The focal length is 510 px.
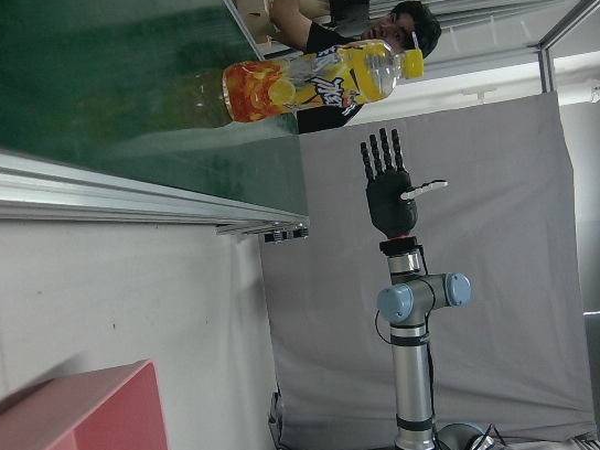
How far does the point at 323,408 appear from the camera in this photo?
1619 millimetres

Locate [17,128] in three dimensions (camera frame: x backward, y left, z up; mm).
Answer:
(-209, 118, 40)

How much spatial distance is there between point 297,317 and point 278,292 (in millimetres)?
98

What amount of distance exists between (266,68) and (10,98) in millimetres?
414

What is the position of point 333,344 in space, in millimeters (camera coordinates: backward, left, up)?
(-1610, -106, -380)

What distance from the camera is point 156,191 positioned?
0.341 m

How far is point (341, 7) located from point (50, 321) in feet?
6.099

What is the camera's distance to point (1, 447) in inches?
14.17

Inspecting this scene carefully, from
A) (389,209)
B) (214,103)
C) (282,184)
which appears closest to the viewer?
(214,103)

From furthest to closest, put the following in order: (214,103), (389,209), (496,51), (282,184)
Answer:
1. (496,51)
2. (389,209)
3. (282,184)
4. (214,103)

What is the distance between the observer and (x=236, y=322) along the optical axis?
1258mm

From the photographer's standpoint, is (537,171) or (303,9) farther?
(303,9)

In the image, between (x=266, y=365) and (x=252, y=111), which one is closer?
(x=252, y=111)

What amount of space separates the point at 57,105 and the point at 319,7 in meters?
2.003

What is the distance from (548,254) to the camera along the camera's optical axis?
1515 mm

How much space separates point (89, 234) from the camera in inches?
24.77

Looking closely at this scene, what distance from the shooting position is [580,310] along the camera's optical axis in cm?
150.5

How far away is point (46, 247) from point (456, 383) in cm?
134.4

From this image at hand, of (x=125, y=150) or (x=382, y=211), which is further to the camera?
(x=382, y=211)

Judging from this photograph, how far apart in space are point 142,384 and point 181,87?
30.7 cm

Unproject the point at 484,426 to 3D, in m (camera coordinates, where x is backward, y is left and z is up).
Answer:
(-1.547, -0.560, -0.611)

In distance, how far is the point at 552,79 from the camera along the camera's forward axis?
151.5cm

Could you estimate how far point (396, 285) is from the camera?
110.9 cm
